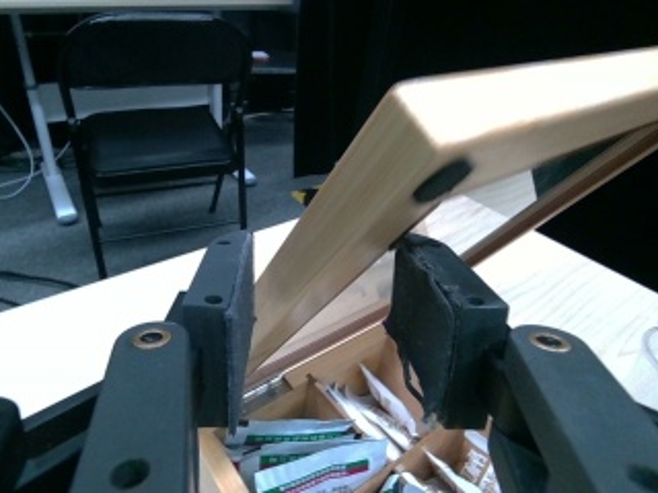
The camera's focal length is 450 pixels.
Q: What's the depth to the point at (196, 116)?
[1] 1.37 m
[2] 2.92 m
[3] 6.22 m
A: [1]
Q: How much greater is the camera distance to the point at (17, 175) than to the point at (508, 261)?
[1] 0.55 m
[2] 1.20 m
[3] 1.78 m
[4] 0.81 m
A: [2]
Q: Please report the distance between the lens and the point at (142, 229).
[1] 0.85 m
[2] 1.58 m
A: [2]
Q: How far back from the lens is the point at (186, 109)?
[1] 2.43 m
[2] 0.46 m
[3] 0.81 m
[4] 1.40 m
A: [4]
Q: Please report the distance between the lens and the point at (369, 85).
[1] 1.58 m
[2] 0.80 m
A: [1]
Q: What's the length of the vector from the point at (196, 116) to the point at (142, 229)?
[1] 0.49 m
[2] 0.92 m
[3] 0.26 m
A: [1]
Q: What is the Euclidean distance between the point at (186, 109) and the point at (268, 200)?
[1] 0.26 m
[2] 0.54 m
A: [2]
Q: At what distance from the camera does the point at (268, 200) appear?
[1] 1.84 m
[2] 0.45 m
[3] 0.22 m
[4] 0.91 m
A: [1]
